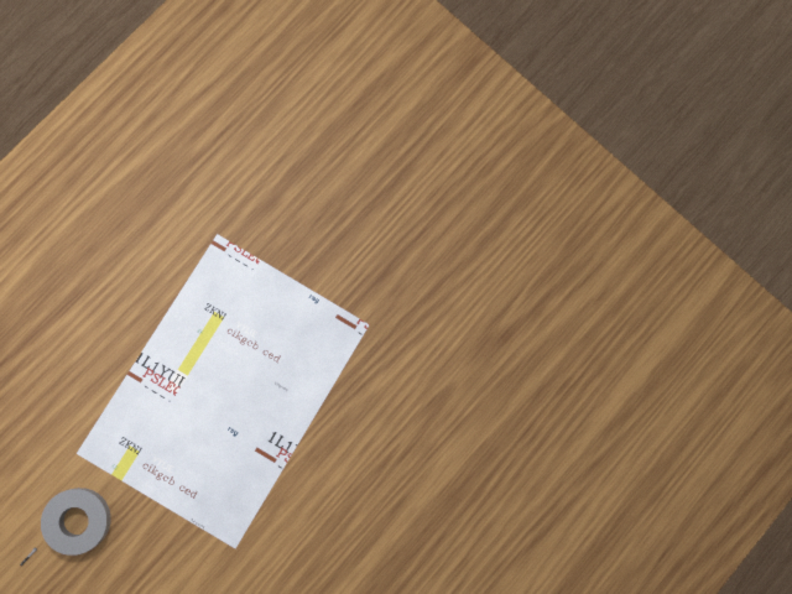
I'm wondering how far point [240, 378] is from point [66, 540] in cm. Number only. 25.7
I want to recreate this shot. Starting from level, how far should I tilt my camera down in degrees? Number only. 81
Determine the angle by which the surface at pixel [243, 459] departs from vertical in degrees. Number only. 90
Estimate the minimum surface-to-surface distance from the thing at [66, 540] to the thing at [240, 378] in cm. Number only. 2.5
